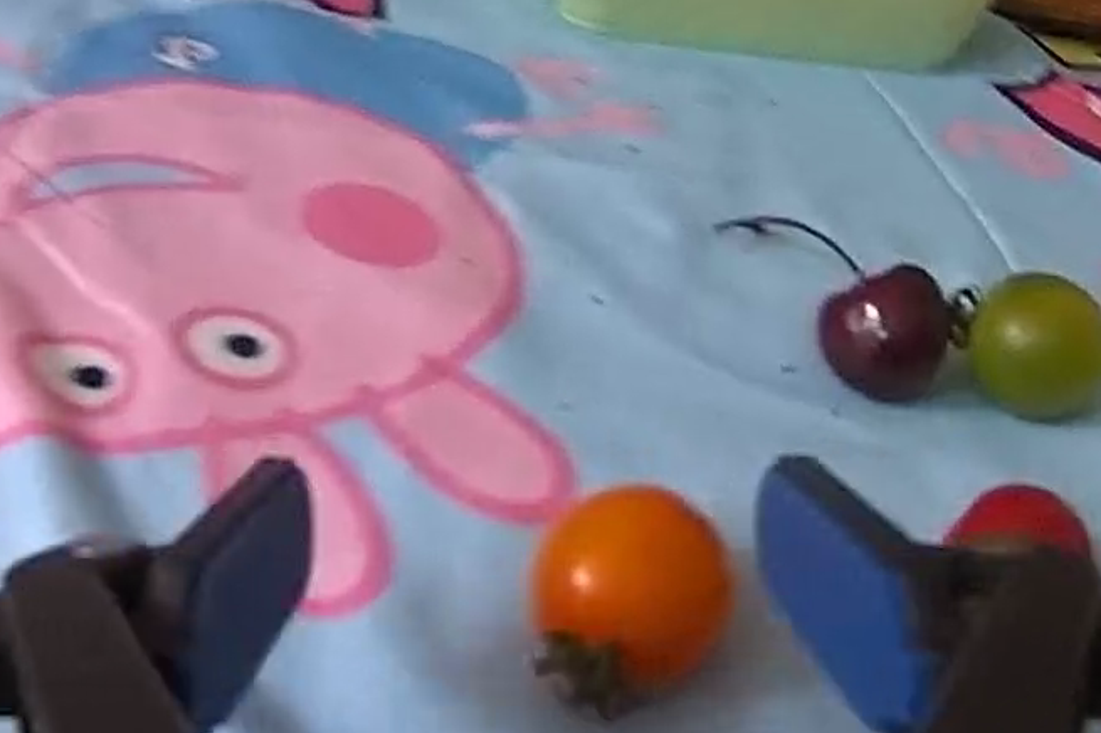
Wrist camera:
[request] A tray lid slides in from the camera's right side. Which is hidden last: the green tomato at (1041,347) or the orange tomato at (629,575)?
[reply] the orange tomato
[request] If the photo is revealed on screen with a downward wipe, which of the orange tomato at (629,575) or the green tomato at (1041,347) shows up first?
[reply] the green tomato
[request] In a left-to-right scan of the image, is the green tomato at (1041,347) met after or before the midpoint?
[reply] after
